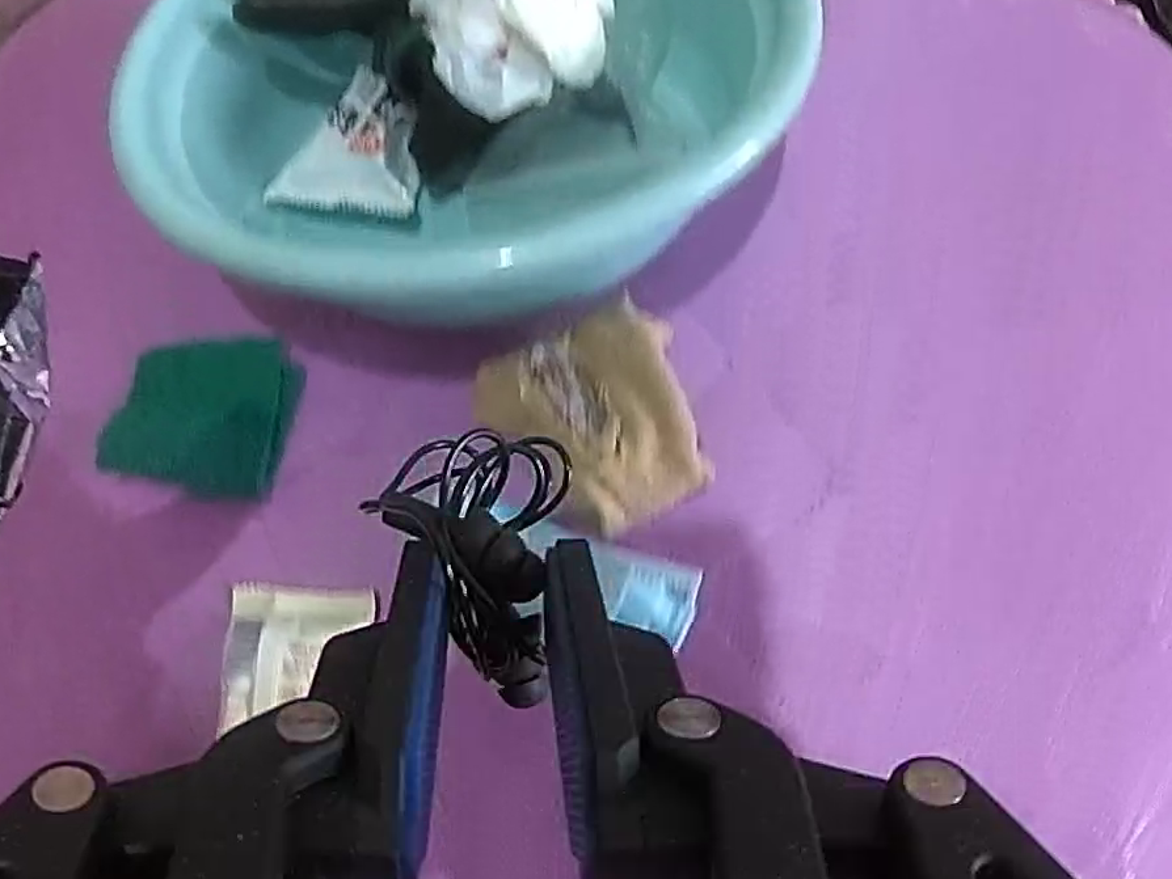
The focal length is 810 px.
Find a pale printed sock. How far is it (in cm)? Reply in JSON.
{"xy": [624, 423], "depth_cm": 24.4}
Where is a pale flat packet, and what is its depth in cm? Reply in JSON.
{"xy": [282, 649], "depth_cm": 25.0}
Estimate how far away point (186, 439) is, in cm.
29.2
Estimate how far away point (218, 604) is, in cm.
27.5
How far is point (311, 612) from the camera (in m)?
0.265
